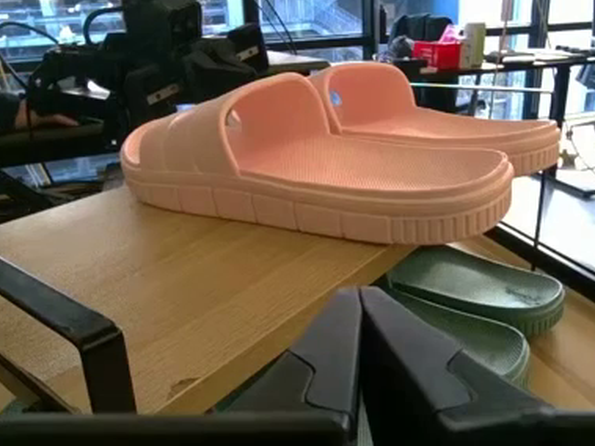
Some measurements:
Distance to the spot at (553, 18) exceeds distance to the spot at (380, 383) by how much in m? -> 3.502 m
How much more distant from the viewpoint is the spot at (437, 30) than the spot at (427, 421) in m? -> 2.424 m
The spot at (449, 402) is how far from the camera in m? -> 0.060 m
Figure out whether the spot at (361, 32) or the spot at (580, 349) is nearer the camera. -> the spot at (580, 349)
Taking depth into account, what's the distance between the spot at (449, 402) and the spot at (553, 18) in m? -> 4.245 m
